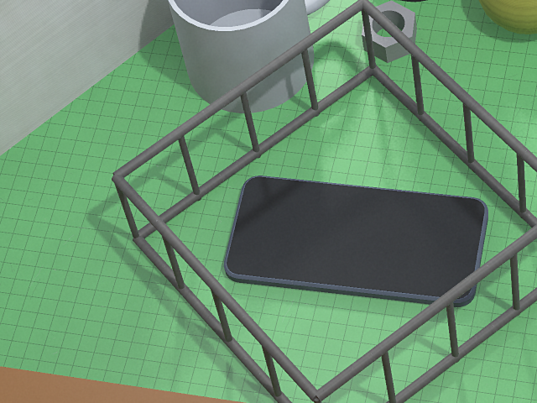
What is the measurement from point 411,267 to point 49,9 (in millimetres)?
268

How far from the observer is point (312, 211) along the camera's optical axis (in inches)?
50.77

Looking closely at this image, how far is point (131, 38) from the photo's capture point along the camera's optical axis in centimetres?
136.7

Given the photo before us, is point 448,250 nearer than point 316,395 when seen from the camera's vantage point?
No

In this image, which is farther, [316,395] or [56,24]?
[56,24]

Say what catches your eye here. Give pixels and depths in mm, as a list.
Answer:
- phone (355, 239): 1275 mm

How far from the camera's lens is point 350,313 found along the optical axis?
1.258m

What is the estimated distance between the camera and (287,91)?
1339 mm

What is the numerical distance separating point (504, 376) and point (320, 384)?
0.106 metres

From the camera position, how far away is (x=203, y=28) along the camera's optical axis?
4.182ft

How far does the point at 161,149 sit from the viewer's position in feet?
4.095

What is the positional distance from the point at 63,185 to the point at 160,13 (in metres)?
0.131

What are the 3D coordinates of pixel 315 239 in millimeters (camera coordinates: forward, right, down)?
(1279, 28, 23)

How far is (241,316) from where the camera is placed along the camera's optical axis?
1179 millimetres

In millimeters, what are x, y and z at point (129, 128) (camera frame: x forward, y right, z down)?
(1350, -88, -46)

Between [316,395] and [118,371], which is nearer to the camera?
[316,395]

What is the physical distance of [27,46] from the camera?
1.299m

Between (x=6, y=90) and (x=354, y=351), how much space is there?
27.1 cm
